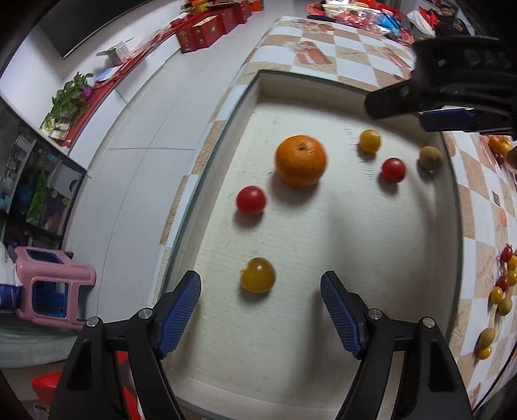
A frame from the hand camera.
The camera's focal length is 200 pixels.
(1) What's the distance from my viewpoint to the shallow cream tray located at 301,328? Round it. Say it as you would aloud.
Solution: Twelve centimetres.
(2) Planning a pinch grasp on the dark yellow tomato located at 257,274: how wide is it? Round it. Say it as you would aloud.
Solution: Two centimetres.
